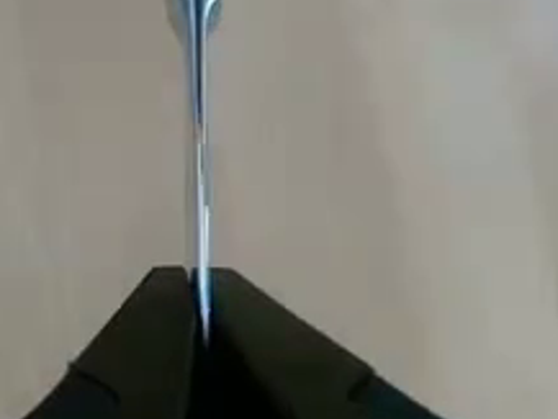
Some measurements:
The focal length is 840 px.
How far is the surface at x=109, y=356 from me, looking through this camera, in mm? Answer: 78 mm
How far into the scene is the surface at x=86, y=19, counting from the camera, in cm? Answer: 21.3 cm
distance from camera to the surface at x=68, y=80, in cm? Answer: 20.9 cm
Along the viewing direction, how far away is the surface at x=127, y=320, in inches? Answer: 3.5 in
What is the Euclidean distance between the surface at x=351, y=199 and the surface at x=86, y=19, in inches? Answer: 3.5 in
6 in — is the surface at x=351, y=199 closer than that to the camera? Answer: no
